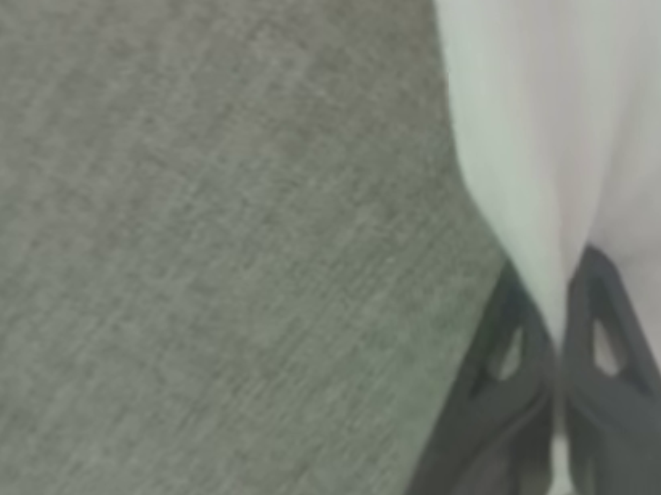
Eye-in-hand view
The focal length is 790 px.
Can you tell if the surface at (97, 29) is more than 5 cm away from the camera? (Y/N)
Y.
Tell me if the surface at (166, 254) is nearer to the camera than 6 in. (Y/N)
Y.
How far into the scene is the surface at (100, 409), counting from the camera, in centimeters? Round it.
13 cm.
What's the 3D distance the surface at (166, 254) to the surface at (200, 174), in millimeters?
13 mm.
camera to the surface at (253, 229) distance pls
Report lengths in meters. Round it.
0.11 m.
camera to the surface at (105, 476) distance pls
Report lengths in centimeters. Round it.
14 cm.
